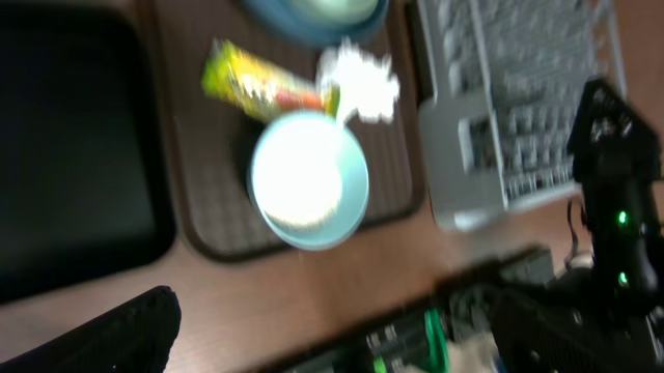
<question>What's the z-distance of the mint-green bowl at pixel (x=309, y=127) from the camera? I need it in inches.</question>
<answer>12.9 in.</answer>
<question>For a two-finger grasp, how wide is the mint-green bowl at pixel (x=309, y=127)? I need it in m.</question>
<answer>0.119 m.</answer>
